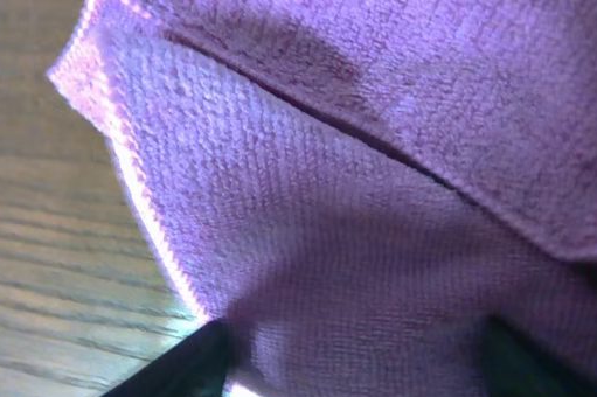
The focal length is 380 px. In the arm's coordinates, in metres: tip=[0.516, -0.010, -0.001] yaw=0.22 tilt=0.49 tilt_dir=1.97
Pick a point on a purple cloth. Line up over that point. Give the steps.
Purple cloth: pixel (389, 155)
Going straight down, the gripper lands at: (350, 338)
Error right in the picture ≈ 0.011 m
Error up in the picture ≈ 0.048 m
Picture right, in the arm's axes = (cos(yaw), sin(yaw)) = (cos(0.22), sin(0.22)) = (0.976, 0.218)
Picture up, in the arm's axes = (-sin(yaw), cos(yaw)) = (-0.218, 0.976)
Move = error right × picture right + error up × picture up = 0.011 × (0.976, 0.218) + 0.048 × (-0.218, 0.976) = (0.000, 0.049) m
New position = tip + move = (0.516, -0.010) + (0.000, 0.049) = (0.516, 0.039) m
Distance to move = √(0.000² + 0.049²) = 0.049 m
Lined up before moving (within 0.02 m)? 0.049 ≥ 0.02, so no
